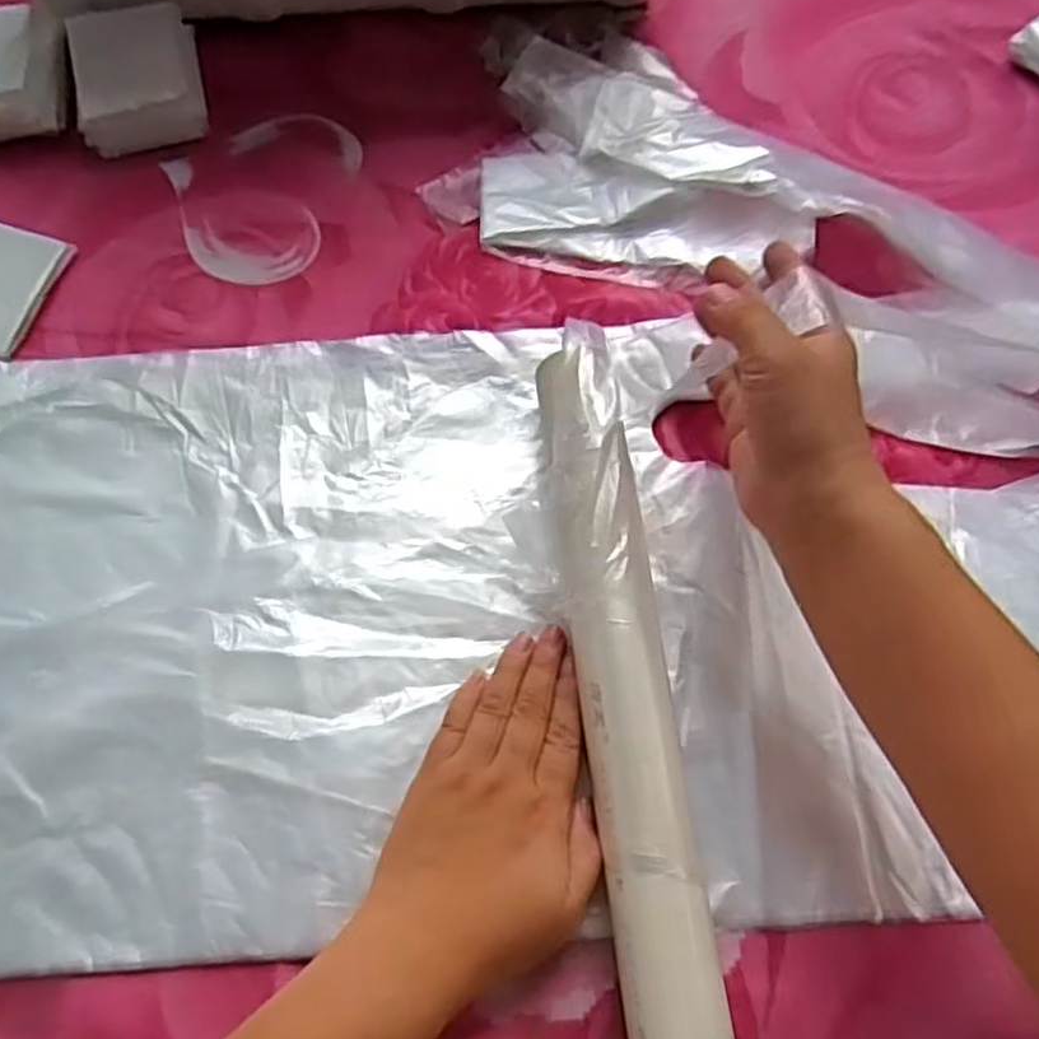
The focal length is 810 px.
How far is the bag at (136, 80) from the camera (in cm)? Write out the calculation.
Opposite edges: (123, 7), (147, 150)
Actual size: about 8.8 cm
Size in pixels = sqrt((147 - 123)^2 + (150 - 7)^2) = 145 px
Distance = focal length * actual size / size in pixels = 810 * 8.8 / 145 = 49.2 cm
